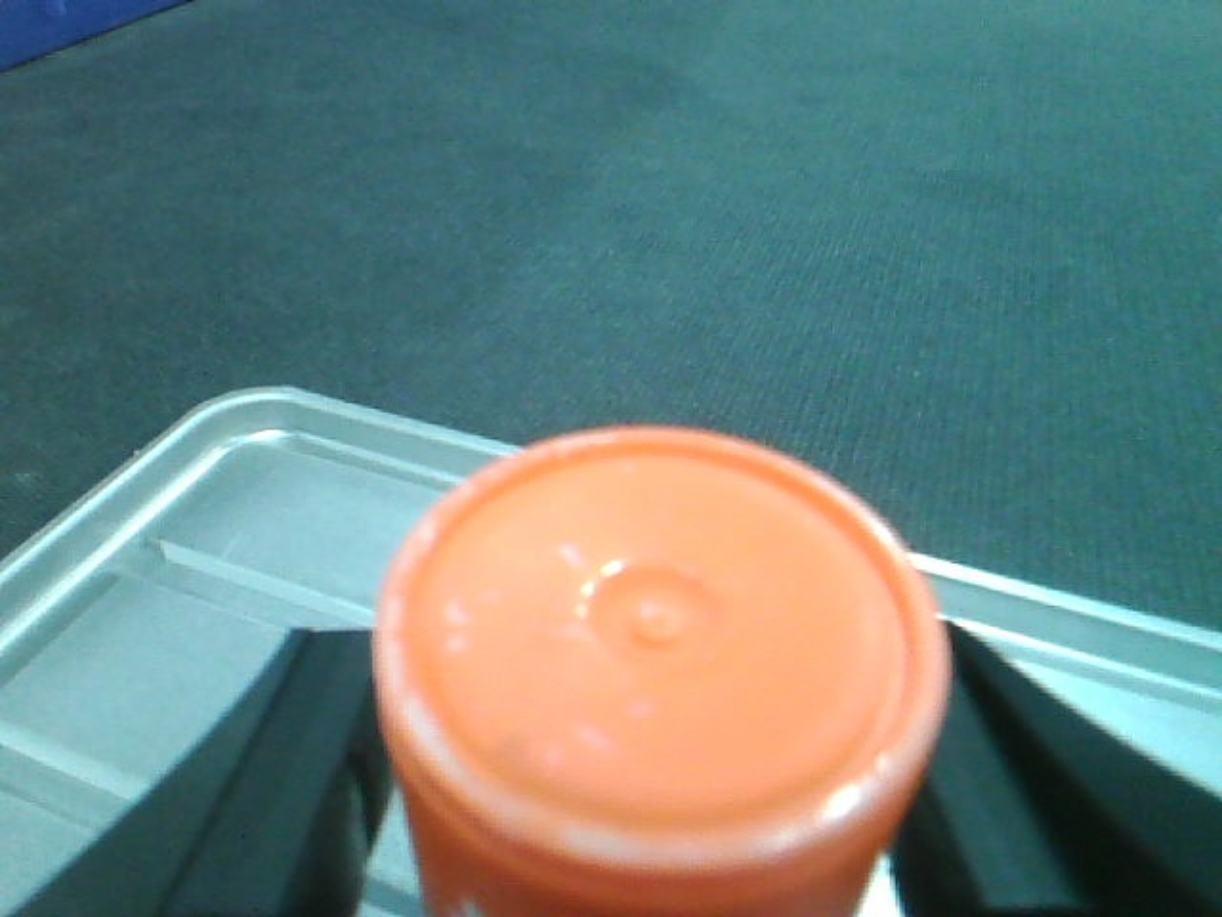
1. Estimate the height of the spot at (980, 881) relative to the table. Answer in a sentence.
Its height is 6.7 centimetres.
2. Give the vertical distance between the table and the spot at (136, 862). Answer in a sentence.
Its height is 6.9 centimetres.
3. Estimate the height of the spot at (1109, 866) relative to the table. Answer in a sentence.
Its height is 7.1 centimetres.
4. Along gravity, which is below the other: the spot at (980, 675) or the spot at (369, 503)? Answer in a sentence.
It's the spot at (369, 503).
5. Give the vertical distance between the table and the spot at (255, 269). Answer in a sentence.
It's 0.0 centimetres up.
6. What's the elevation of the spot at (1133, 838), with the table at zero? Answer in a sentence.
It's 7.5 centimetres up.
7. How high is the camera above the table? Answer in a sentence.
It's 13.6 centimetres up.
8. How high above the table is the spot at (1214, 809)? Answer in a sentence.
It's 7.4 centimetres up.
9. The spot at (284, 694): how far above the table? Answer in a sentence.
It's 6.3 centimetres up.
